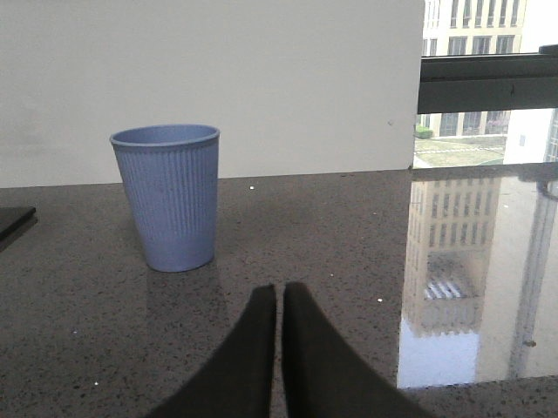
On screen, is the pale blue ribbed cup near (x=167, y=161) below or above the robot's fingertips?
Above
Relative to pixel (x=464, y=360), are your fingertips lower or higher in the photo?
Higher
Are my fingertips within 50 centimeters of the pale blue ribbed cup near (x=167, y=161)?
Yes
